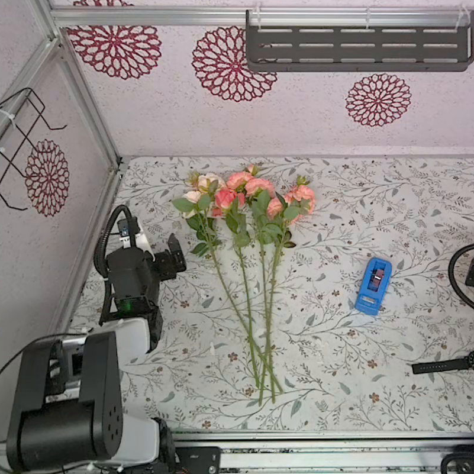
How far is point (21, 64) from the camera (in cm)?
88.3
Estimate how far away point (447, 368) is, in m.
0.871
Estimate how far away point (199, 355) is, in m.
0.886
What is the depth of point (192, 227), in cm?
103.6
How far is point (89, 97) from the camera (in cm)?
109.7
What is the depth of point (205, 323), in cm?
92.9
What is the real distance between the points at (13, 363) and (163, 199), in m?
0.718
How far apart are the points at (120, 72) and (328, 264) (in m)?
0.682
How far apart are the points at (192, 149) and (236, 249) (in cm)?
38.7
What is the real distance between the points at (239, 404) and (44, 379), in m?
0.447
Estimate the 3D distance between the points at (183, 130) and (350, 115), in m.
0.457
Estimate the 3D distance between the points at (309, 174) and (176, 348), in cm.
56.0
